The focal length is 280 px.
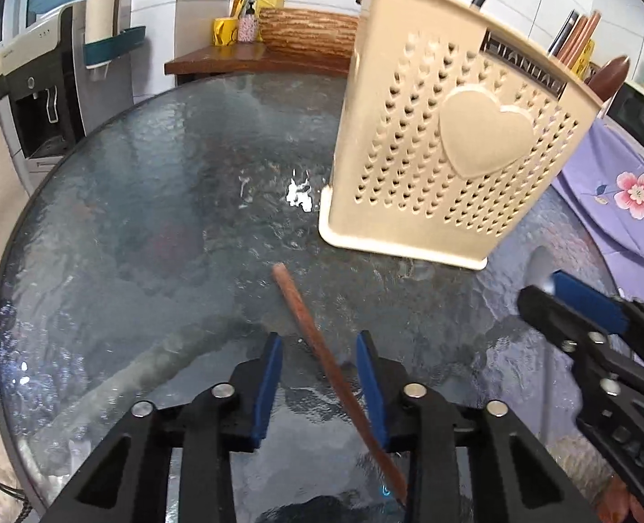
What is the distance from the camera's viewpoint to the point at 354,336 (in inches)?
5.68

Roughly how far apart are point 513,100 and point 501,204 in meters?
0.070

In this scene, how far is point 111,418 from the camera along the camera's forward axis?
90mm

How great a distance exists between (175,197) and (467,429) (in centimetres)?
22.3

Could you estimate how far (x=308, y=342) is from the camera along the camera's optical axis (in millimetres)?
137

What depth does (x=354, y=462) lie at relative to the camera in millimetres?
103

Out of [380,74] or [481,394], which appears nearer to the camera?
[380,74]

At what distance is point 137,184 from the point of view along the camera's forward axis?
193mm

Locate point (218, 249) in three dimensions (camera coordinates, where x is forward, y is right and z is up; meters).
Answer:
(0.166, -0.065, 0.008)

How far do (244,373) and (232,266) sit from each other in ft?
0.280

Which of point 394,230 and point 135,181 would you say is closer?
point 394,230

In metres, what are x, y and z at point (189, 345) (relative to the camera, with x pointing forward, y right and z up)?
(0.125, -0.067, -0.042)

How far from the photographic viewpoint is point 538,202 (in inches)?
12.41

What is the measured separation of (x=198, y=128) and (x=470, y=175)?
10.87 inches

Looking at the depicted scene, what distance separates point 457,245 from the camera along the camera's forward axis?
177 millimetres

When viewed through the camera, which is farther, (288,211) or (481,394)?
(288,211)

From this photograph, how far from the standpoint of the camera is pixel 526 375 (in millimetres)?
142

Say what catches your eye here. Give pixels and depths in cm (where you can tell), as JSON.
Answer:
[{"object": "purple flowered cloth", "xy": [616, 189]}, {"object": "brown wooden chopstick", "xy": [322, 352], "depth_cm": 13.0}, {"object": "wicker basket", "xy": [308, 30], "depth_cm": 49.3}, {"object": "water dispenser", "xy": [50, 98]}, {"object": "cream perforated utensil holder", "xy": [448, 152], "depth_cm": 12.1}, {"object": "round glass table", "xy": [140, 234]}]
